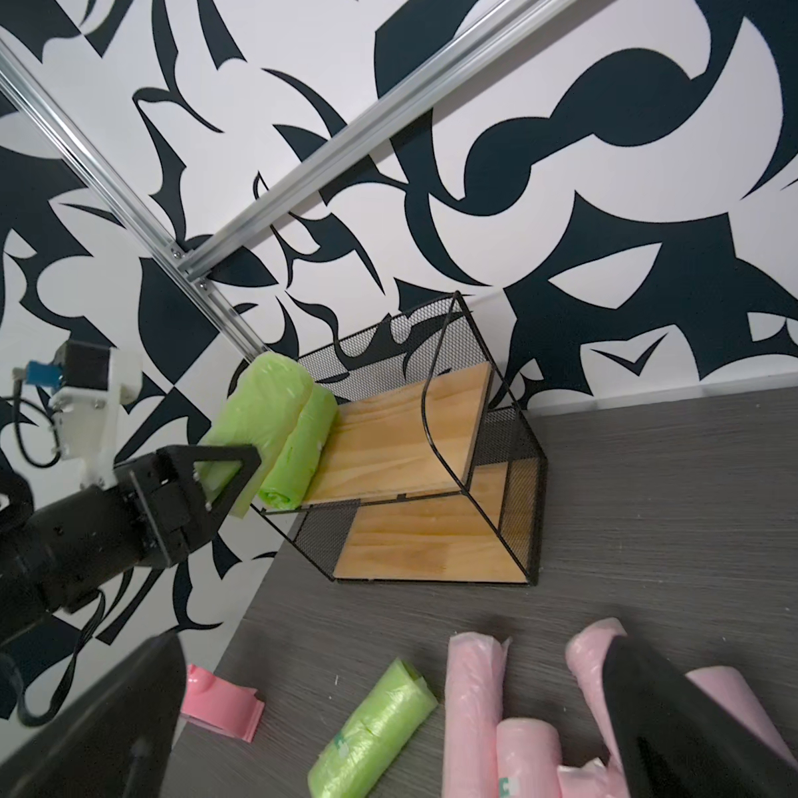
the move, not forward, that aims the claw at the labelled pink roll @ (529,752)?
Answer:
Right: 95 millimeters and down: 282 millimeters.
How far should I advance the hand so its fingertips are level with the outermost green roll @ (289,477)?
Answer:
341 millimeters.
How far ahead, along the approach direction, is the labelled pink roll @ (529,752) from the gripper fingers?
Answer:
129 millimeters.
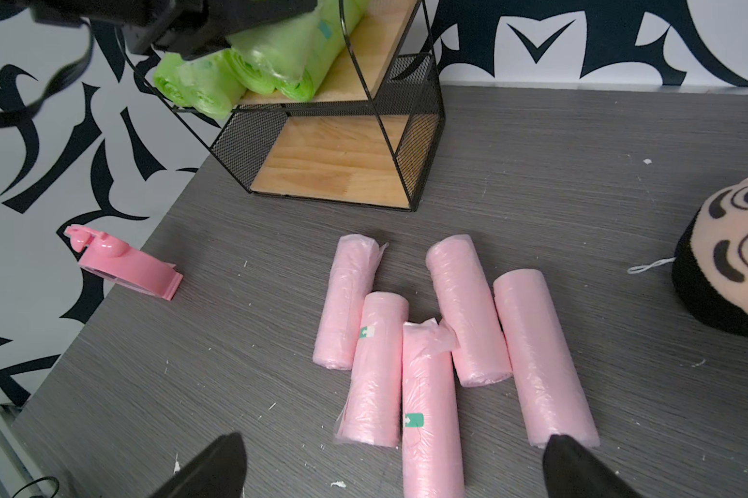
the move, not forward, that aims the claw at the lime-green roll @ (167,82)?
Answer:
Left: 253 millimeters and up: 96 millimeters.
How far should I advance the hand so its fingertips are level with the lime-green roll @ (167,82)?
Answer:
330 millimeters.
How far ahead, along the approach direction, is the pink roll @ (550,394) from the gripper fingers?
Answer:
125 millimeters.
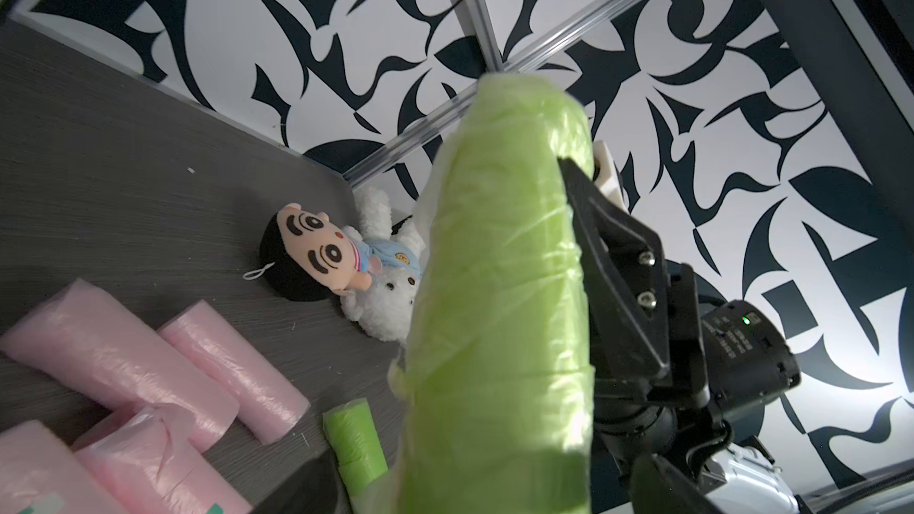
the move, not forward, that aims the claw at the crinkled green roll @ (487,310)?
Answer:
Right: 2 millimeters and up: 43 millimeters.
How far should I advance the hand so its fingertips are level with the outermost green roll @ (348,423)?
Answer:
243 millimeters.
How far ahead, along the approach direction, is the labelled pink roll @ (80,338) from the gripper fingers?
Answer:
125 millimeters.
